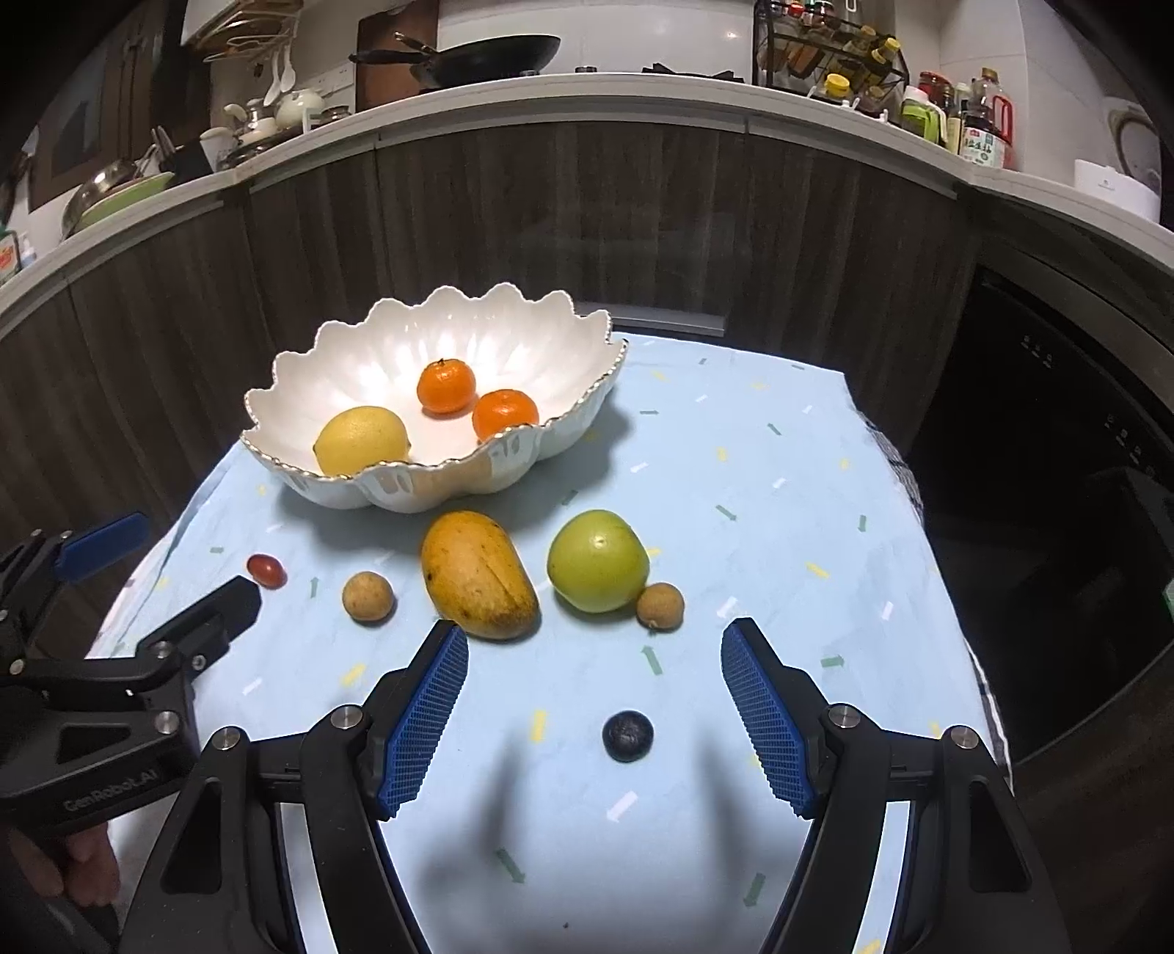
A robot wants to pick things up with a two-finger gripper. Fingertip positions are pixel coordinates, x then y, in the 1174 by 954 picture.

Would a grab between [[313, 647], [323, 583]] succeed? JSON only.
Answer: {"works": false, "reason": "misses"}

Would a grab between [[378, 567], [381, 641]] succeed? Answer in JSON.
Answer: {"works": true}

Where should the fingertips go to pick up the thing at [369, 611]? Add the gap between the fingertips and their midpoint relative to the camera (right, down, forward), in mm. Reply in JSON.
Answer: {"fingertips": [[360, 638], [379, 571]], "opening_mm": 43, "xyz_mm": [-117, 50, 212]}

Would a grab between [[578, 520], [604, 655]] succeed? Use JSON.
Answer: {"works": true}

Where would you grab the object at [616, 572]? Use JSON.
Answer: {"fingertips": [[543, 636], [656, 546]]}

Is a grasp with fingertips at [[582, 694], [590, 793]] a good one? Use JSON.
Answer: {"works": false, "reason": "misses"}

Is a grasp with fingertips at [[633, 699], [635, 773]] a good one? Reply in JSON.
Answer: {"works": true}

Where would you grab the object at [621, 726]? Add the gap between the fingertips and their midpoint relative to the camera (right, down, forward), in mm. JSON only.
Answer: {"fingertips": [[627, 671], [637, 805]], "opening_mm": 62, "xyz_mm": [16, 95, 170]}

